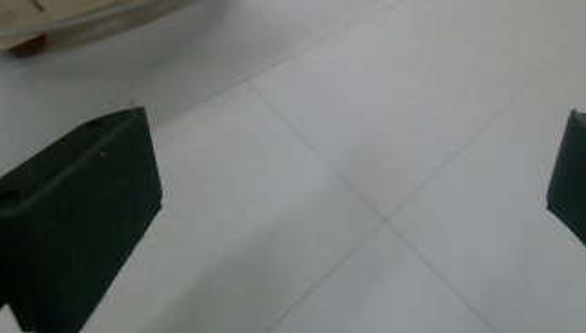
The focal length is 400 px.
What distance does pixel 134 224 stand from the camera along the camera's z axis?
0.08m

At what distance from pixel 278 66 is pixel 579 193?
0.15 metres

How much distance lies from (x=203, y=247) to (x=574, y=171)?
0.387ft

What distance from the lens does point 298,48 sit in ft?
0.68

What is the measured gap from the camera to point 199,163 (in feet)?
0.54

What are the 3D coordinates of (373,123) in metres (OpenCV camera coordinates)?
(0.039, -0.021, 0.189)

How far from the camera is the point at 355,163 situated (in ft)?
0.57

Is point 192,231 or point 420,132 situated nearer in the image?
point 192,231

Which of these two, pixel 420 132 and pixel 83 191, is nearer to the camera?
pixel 83 191

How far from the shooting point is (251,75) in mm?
194

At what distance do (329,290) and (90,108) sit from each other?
123 mm

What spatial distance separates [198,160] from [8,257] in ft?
0.36

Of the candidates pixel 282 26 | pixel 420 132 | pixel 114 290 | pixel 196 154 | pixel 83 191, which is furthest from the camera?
pixel 282 26

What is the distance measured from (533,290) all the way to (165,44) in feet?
0.65

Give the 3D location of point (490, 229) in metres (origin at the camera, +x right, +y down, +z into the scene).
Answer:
(0.086, 0.027, 0.166)

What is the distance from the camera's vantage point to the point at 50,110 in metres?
0.17

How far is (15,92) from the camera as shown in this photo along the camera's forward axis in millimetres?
172

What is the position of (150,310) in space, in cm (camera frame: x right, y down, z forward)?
(-4.6, 4.7, 13.4)

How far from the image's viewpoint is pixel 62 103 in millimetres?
172

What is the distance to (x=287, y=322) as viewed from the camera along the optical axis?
0.14 m

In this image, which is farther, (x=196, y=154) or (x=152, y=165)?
(x=196, y=154)

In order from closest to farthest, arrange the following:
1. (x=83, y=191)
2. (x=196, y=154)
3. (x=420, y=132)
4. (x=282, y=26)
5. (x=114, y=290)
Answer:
(x=83, y=191) → (x=114, y=290) → (x=196, y=154) → (x=420, y=132) → (x=282, y=26)
